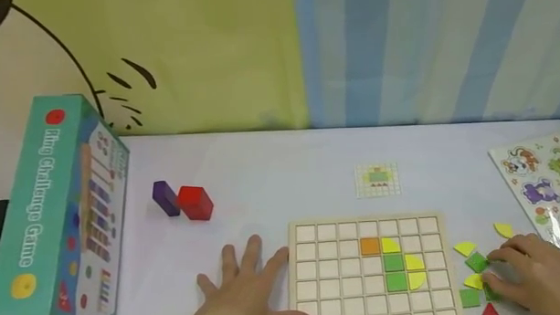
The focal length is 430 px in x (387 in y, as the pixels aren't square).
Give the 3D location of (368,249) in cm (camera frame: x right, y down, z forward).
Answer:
(12.0, 14.2, 57.5)

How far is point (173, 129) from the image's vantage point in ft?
2.463

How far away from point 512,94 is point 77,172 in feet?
2.034

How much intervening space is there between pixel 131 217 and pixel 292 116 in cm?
28.5

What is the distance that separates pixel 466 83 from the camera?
2.115 ft

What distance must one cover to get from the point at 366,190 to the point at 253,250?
0.629 ft

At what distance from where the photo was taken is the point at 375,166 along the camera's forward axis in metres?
0.662

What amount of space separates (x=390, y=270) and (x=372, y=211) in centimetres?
10.3

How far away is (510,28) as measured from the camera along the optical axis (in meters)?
0.558

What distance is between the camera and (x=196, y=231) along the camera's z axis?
2.081 ft

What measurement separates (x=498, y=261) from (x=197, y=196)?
1.361 ft

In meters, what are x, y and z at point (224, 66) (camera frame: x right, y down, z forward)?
(-0.073, -0.141, 0.648)

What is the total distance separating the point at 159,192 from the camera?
60.7cm

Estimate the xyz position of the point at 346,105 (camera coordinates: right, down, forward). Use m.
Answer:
(0.106, -0.092, 0.686)

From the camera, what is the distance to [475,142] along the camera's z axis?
675mm

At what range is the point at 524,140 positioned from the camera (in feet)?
2.163

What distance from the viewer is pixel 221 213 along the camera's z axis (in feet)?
2.118

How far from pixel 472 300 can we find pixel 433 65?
37.8 cm
